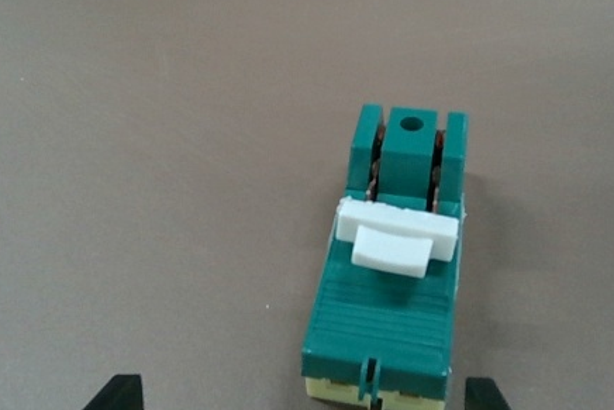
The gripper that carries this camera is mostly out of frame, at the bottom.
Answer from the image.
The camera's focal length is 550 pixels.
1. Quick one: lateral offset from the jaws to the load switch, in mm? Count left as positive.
-28
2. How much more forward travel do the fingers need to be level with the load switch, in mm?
9
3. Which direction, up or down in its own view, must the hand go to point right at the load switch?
up
